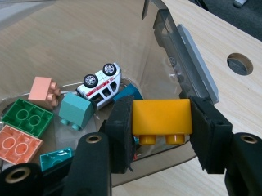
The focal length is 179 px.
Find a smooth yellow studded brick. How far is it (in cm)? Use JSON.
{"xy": [160, 117], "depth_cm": 9.4}
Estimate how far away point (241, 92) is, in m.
0.294
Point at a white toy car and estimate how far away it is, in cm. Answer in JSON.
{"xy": [100, 84], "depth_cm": 21.7}
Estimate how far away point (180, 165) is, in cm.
23.2
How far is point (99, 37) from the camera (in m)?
0.213
